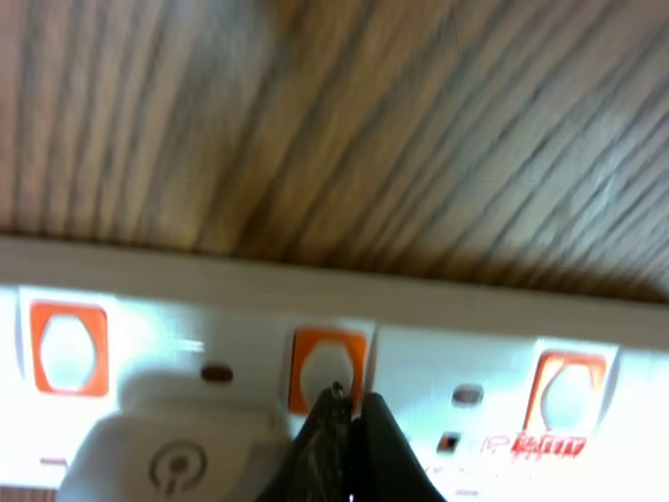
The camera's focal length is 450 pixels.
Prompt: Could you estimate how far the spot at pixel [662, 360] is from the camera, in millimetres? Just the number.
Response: 97

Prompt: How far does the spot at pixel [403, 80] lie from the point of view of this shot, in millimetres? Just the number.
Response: 85

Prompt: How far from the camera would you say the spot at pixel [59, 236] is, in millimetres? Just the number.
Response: 109

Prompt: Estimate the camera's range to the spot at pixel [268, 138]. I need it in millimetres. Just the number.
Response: 93

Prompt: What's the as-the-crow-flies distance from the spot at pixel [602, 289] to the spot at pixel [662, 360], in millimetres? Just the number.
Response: 21

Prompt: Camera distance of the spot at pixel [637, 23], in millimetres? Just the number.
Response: 78

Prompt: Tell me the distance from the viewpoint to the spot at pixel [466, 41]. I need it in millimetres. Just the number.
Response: 81

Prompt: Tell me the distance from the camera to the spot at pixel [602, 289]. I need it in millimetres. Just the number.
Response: 111

